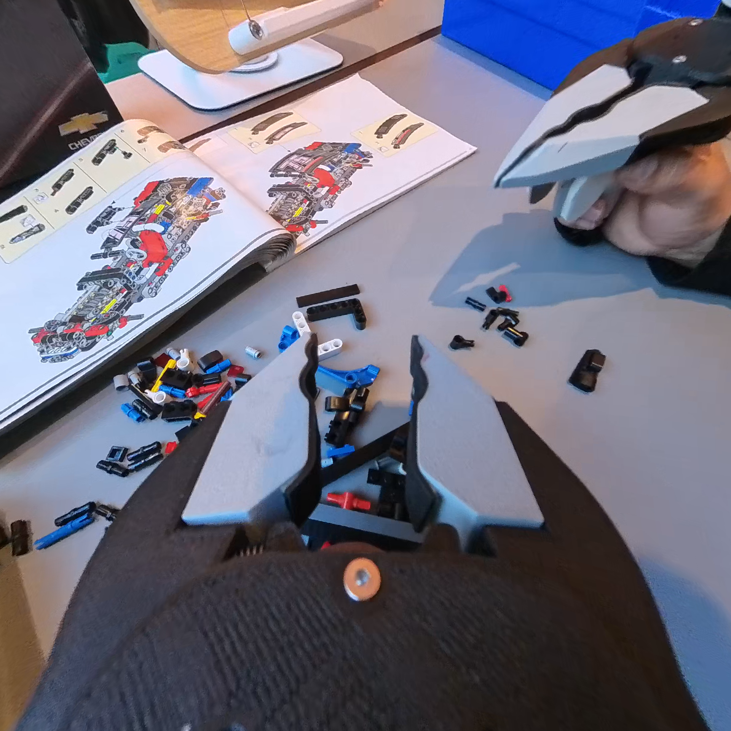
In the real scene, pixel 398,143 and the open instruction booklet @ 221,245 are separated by 23.4 cm, point to point.
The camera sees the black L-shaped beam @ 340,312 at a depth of 22.2 cm.
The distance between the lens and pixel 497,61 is 43.8 cm.
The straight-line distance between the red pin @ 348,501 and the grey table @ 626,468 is 16.8 cm.
